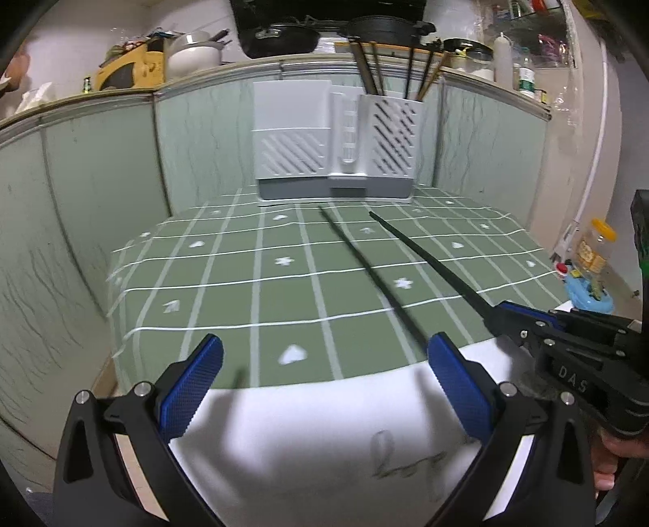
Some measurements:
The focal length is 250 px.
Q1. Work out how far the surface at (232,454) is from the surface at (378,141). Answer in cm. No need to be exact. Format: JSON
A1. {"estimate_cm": 37}

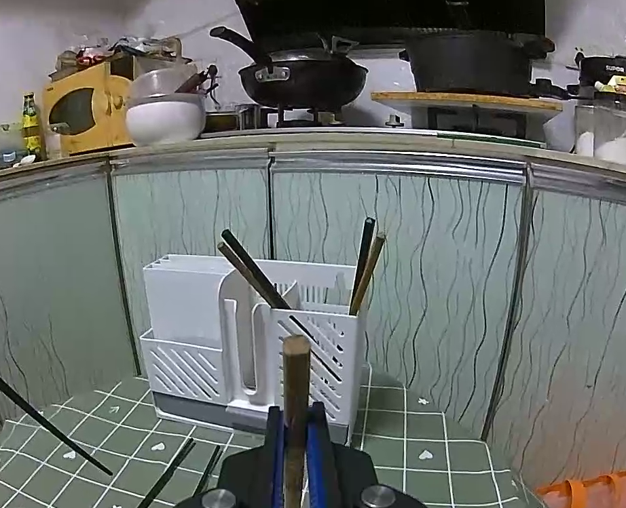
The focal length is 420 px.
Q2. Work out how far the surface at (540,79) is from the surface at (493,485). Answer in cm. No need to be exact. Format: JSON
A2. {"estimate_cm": 77}

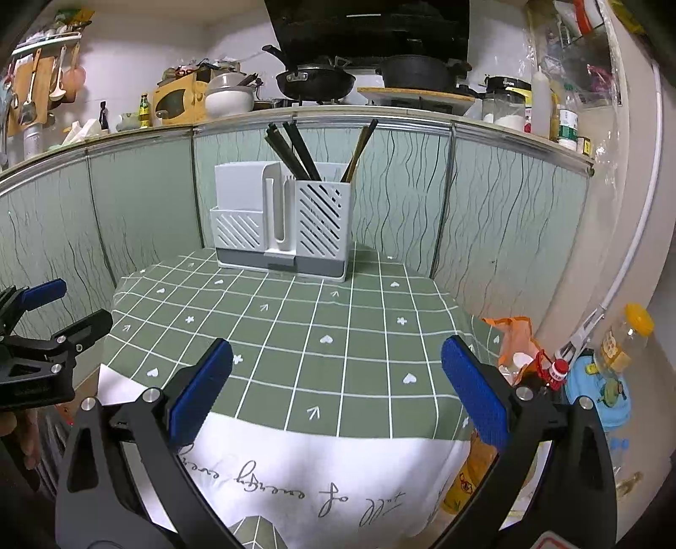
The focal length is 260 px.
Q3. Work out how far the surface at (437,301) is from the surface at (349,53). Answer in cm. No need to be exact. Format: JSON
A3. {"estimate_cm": 120}

